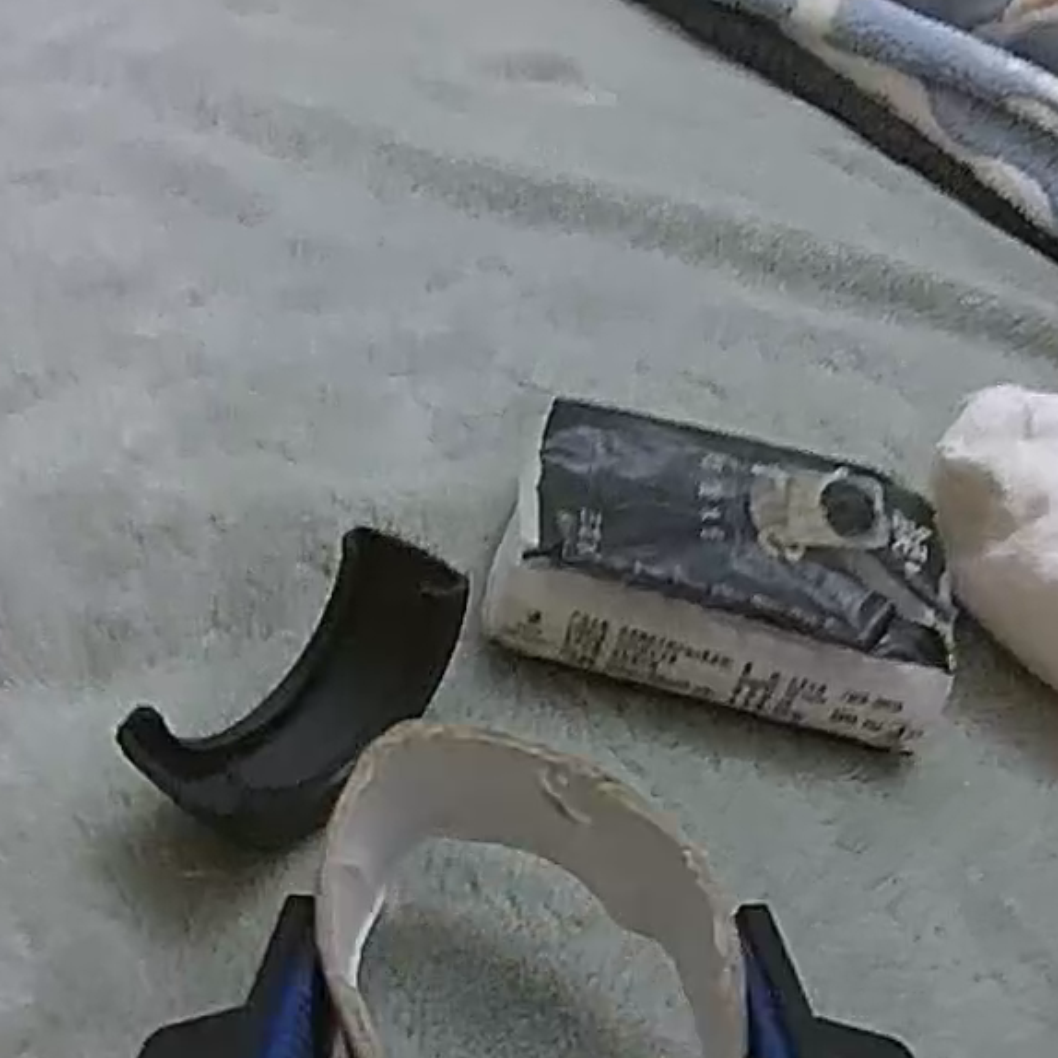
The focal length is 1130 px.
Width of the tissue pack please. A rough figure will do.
7 cm

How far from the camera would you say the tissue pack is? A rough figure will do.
17 cm

